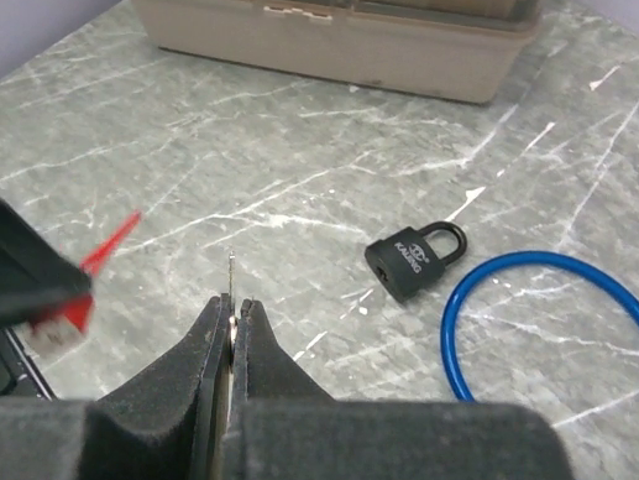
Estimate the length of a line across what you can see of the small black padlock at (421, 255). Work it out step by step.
True span: about 5.3 cm
Edge pixels: (403, 229), (437, 279)
Apparent span = sqrt((437 - 403)^2 + (279 - 229)^2) = 60 px
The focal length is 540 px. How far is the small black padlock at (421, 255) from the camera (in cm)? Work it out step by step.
Distance = focal length * true span / apparent span = 540 * 5.3 / 60 = 47.7 cm
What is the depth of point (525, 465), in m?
0.031
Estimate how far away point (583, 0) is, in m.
0.617
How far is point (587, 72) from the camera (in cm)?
57.3
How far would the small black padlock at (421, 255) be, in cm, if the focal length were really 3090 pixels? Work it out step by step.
Distance = focal length * true span / apparent span = 3090 * 5.3 / 60 = 272.9 cm
